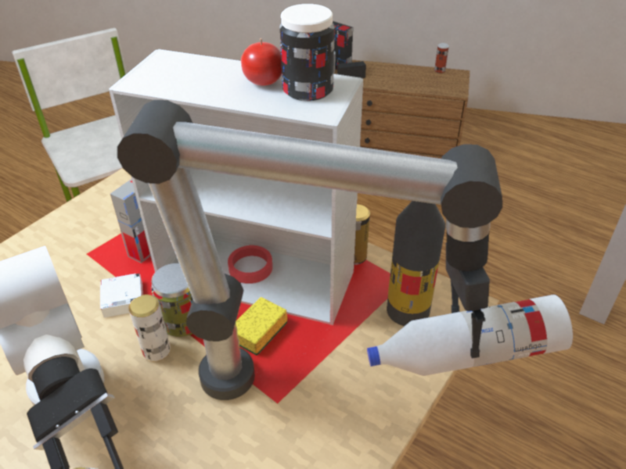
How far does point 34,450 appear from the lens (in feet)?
3.301

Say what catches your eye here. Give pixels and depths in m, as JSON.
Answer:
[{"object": "sponge", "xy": [260, 325], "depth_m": 1.154}, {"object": "jar", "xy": [173, 298], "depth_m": 1.110}, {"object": "bottle", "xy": [496, 341], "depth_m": 0.923}]

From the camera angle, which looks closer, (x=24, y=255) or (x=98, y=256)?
(x=24, y=255)

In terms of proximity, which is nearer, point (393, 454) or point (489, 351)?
point (489, 351)

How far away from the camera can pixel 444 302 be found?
1.247 metres

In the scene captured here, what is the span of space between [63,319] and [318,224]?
1.461 feet

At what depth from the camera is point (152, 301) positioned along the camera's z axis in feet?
3.528

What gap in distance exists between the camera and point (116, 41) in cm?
255.9

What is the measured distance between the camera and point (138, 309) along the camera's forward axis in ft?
3.483

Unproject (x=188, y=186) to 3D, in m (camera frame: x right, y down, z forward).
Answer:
(-0.166, -0.065, 0.811)

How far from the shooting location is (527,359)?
228.5 cm

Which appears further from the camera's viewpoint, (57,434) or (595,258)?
(595,258)

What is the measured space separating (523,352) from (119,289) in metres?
0.788

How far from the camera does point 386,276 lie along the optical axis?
130.5cm

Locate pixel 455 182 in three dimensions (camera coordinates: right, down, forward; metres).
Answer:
(0.176, -0.064, 0.745)

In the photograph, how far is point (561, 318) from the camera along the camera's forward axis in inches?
36.51

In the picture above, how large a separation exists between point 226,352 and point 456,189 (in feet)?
1.617

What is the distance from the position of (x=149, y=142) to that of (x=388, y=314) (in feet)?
2.162
